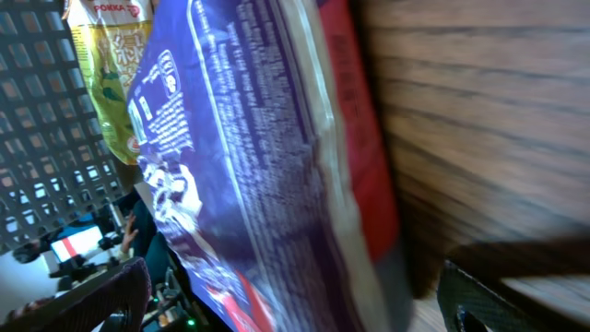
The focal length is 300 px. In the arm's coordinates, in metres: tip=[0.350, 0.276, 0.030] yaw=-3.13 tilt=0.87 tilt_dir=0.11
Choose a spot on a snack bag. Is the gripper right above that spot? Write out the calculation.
Snack bag: pixel (109, 23)
Going straight down, the gripper lands at: (291, 274)
Gap right in the picture: about -0.213 m
Gap up in the picture: about 0.061 m
Picture right, in the arm's axes = (cos(yaw), sin(yaw)) = (cos(-3.13), sin(-3.13)) = (-1.000, -0.012)
Picture up, in the arm's axes = (-sin(yaw), cos(yaw)) = (0.012, -1.000)
Move = gap right * picture right + gap up * picture up = -0.213 * (-1.000, -0.012) + 0.061 * (0.012, -1.000) = (0.214, -0.058) m
New position = tip + move = (0.350, 0.276) + (0.214, -0.058) = (0.564, 0.218) m
Distance to move = sqrt(0.214^2 + (-0.058)^2) = 0.222 m
Lined up (within 0.02 m)? 0.222 >= 0.02, so no
